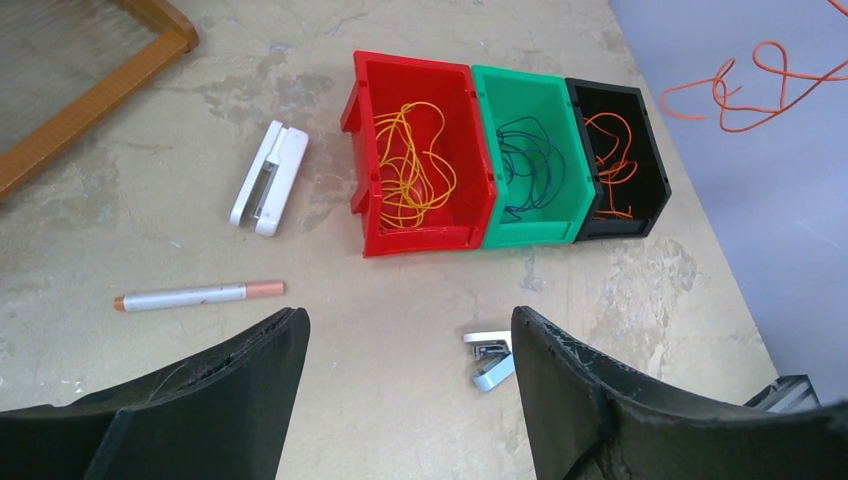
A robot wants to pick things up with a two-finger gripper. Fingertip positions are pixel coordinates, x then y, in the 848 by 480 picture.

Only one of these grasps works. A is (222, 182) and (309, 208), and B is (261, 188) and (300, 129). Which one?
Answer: A

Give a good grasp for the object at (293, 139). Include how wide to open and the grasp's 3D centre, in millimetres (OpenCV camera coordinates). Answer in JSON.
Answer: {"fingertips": [[239, 171], [302, 195]], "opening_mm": 59, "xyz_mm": [-146, -55, 393]}

